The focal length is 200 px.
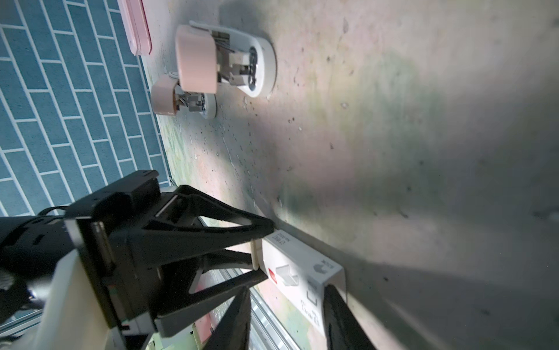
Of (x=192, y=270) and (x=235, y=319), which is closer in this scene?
(x=235, y=319)

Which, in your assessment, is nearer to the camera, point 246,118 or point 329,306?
point 329,306

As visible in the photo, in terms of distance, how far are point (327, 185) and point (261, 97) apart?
6.7 centimetres

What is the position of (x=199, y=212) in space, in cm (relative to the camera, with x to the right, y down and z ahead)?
(-5.9, 1.9, 13.9)

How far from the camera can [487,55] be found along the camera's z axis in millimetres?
45

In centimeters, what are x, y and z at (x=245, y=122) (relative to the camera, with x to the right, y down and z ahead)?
(-2.9, -4.2, 14.6)

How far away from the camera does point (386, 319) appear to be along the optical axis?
8.4cm

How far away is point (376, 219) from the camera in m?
0.078

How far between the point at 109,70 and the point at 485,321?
0.821 m

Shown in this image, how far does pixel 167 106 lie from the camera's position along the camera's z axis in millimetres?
165

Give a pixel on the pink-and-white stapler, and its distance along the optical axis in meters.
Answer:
[223, 57], 0.095 meters

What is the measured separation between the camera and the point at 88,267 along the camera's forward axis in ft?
0.302

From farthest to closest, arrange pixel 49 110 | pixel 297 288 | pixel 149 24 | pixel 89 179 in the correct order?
pixel 89 179
pixel 49 110
pixel 149 24
pixel 297 288

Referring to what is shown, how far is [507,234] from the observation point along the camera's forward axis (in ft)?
0.161

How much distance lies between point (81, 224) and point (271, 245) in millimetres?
90

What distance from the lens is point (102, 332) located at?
3.78 inches

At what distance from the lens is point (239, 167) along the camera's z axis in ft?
0.574

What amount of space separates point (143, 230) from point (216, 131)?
0.416 ft
